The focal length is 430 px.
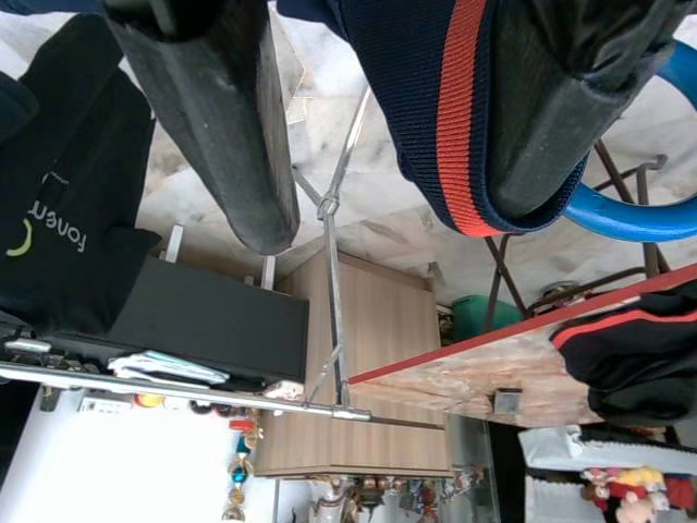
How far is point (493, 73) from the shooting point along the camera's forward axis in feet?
0.244

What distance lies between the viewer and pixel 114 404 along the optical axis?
4.854 ft

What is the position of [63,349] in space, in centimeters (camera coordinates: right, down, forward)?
(-82.9, 23.0, 127.0)

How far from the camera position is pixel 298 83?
1.075 m

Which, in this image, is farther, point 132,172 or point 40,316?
point 132,172

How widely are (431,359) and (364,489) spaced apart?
2.927 ft

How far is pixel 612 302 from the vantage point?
25.49 inches

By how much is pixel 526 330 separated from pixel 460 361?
0.567 ft

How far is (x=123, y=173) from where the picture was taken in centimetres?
83.0

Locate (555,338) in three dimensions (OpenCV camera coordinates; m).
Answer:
(0.342, 0.110, 0.706)

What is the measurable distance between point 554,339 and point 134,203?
2.674ft

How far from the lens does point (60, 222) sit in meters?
0.670

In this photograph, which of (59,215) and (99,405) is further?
(99,405)

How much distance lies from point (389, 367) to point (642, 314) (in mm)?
496

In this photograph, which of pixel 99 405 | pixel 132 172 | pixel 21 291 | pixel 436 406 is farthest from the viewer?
pixel 99 405

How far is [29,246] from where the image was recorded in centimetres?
61.1

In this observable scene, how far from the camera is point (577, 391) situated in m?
1.033
